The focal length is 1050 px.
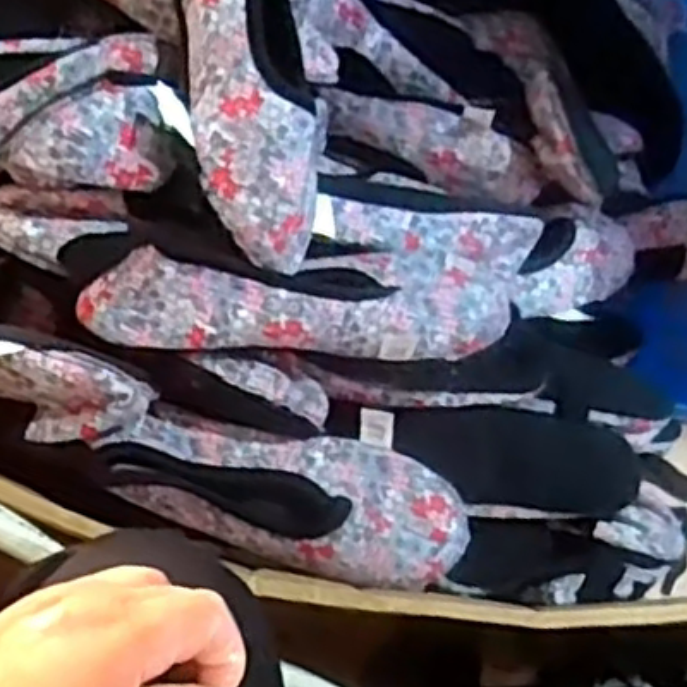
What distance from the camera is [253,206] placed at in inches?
23.05

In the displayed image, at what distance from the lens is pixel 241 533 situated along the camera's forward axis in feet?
2.15

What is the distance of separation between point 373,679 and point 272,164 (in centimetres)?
47.5

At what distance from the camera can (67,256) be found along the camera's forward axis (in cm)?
61.6

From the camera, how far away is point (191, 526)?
2.155ft

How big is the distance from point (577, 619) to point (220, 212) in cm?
32.0

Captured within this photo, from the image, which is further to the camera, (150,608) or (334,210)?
(334,210)

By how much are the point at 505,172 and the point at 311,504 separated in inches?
11.70

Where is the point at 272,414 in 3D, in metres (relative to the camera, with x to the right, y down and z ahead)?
(-0.043, 0.043, 0.624)

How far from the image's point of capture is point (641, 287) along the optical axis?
1.04 metres

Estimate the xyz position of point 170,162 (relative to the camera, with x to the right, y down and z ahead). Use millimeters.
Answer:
(-101, -103, 624)

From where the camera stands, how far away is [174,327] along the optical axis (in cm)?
59.7

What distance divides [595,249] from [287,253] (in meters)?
0.32

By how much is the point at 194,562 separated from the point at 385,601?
160mm

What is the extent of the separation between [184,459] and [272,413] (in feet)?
0.22

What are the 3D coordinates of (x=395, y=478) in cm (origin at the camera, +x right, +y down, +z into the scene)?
(3.3, 8.6, 65.8)

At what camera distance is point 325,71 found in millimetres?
725

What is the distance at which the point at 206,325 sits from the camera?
23.55 inches

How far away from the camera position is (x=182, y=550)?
1.684 ft
